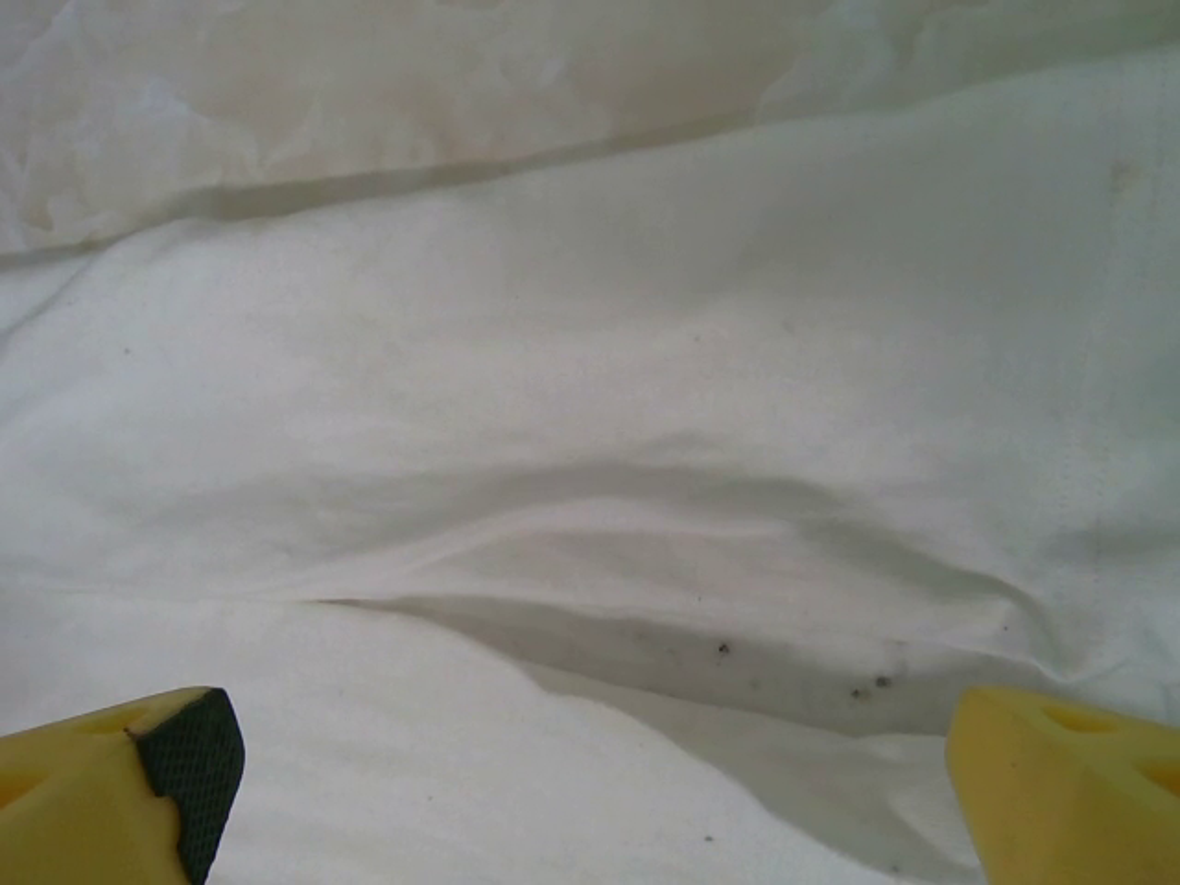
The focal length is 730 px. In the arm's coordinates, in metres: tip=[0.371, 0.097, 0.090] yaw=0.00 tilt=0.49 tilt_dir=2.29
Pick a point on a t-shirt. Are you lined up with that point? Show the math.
T-shirt: at (590, 332)
Going straight down, the gripper lands at: (704, 574)
Offset right in the picture ≈ -0.026 m
Offset up in the picture ≈ 0.056 m
Picture right, in the arm's axes = (cos(yaw), sin(yaw)) = (cos(0.00), sin(0.00)) = (1.000, 0.000)
Picture up, in the arm's axes = (-sin(yaw), cos(yaw)) = (0.000, 1.000)
Move = offset right × picture right + offset up × picture up = -0.026 × (1.000, 0.000) + 0.056 × (0.000, 1.000) = (-0.026, 0.056) m
New position = tip + move = (0.371, 0.097) + (-0.026, 0.056) = (0.345, 0.153) m
Length of the move = √((-0.026)² + 0.056²) = 0.062 m
Lined up (within 0.02 m)? 0.062 ≥ 0.02, so no
